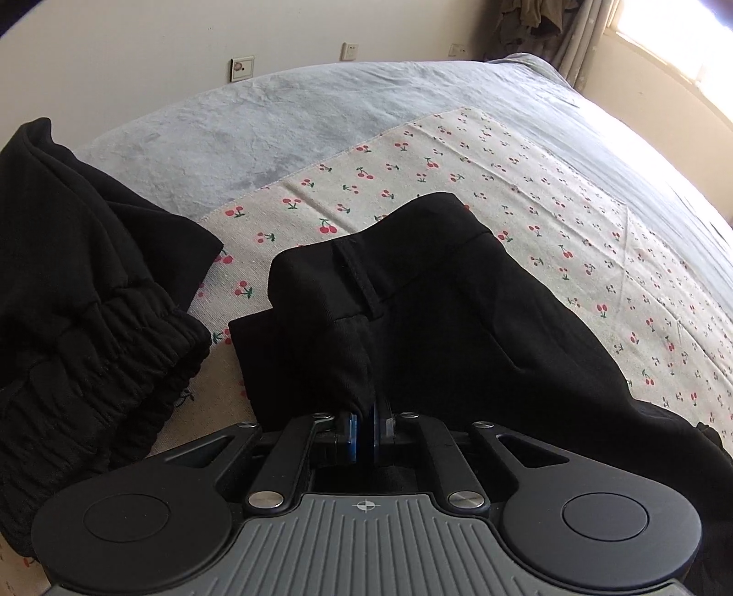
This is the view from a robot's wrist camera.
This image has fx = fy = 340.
Prompt: For this image, determine the depth of the surface at column 353, row 134.
(A) 20.7 centimeters (B) 31.7 centimeters (C) 48.6 centimeters
Response: (B)

Prompt: How far does the camera sit from the surface at column 642, row 217?
(A) 62.3 centimeters (B) 24.5 centimeters (C) 39.1 centimeters
Response: (C)

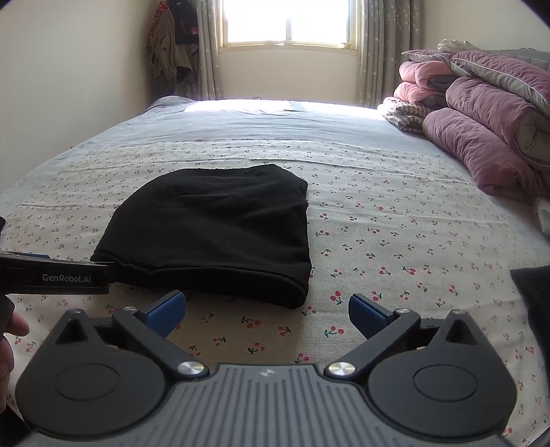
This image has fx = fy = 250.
Prompt: For this image, determine the depth of the surface at column 187, row 102.
(A) 150.3 centimeters (B) 84.3 centimeters
Response: (A)

Prompt: How far does the camera sit from the surface at column 350, row 404?
(A) 4.5 centimeters (B) 9.4 centimeters
Response: (A)

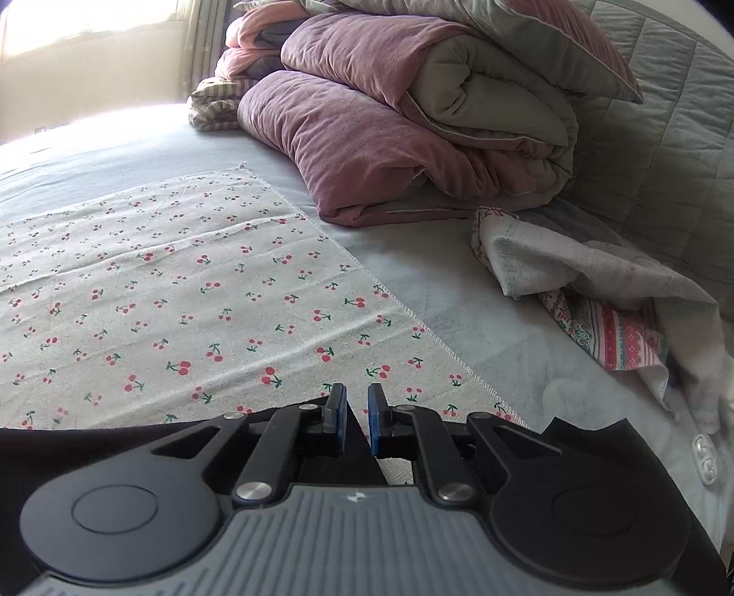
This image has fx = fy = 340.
Prompt: For this image, determine the depth of the surface at column 386, row 66.
(A) 54.1 centimeters (B) 33.5 centimeters
Response: (B)

Prompt: How far does the camera sit from the surface at column 465, row 406?
(A) 4.6 centimeters (B) 22.7 centimeters (C) 13.3 centimeters (D) 7.8 centimeters
Response: (B)

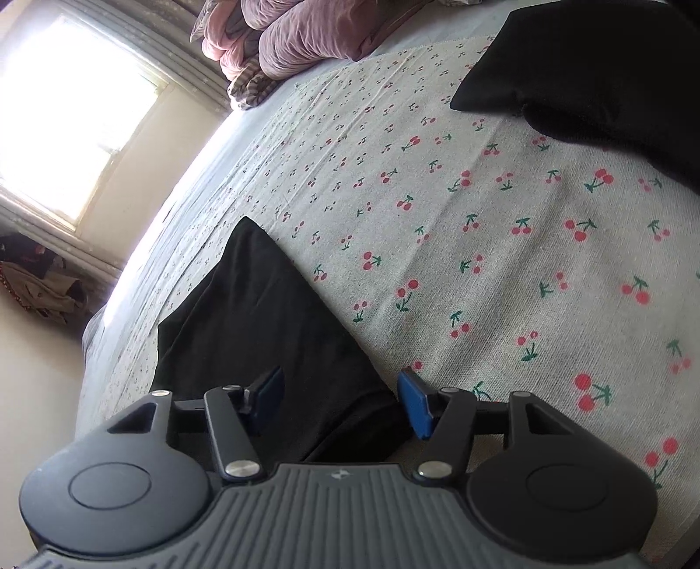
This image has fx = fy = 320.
Prompt: For this image, determine the depth of the surface at column 288, row 249.
(A) 15.7 centimeters (B) 52.0 centimeters (C) 8.6 centimeters (D) 28.5 centimeters
Response: (D)

Prompt: How far does the camera sit from the surface at column 613, row 393?
(A) 4.5 centimeters (B) 8.1 centimeters
Response: (B)

